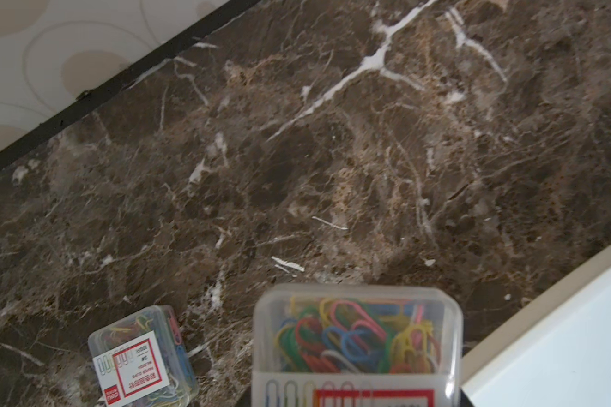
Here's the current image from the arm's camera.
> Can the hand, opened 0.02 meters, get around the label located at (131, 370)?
no
